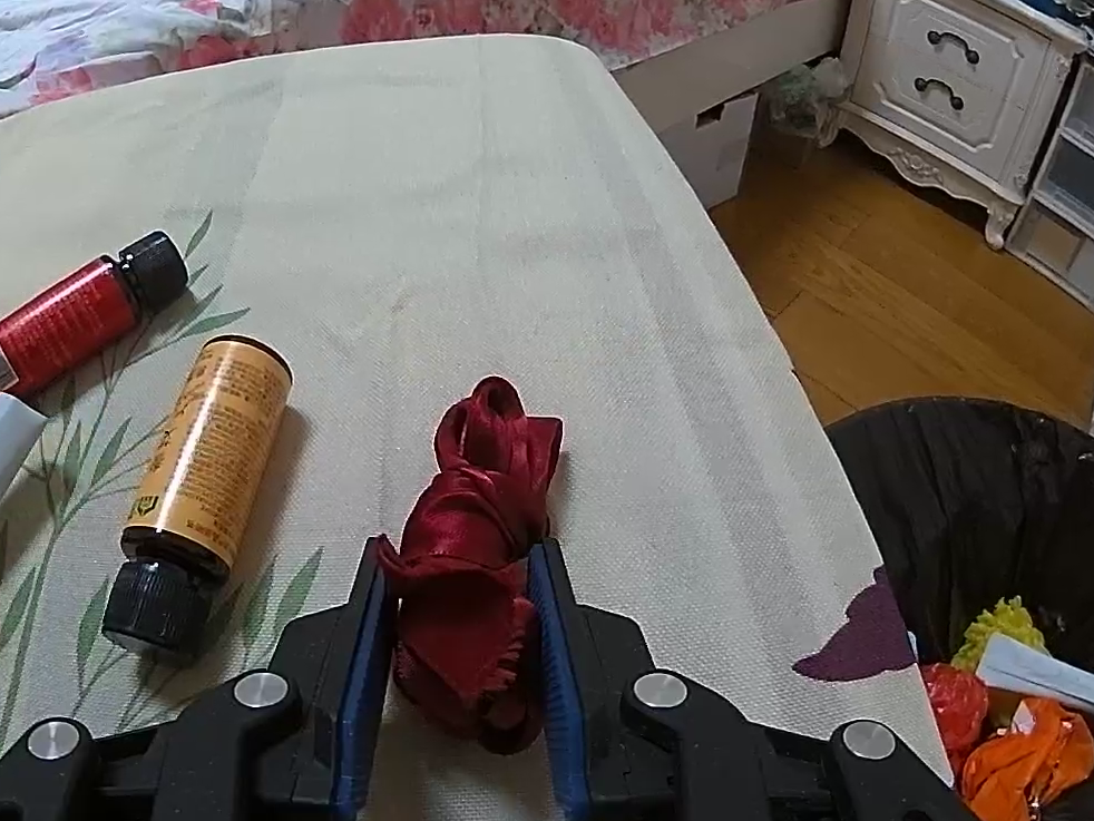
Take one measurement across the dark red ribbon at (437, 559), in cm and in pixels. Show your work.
Physical size ≈ 2.2 cm
Endpoints: (382, 556), (522, 566)
Apparent size = √((522 − 382)² + (566 − 556)²) = 140 px
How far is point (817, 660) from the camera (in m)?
0.113
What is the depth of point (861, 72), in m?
1.226
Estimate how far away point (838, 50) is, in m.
1.253
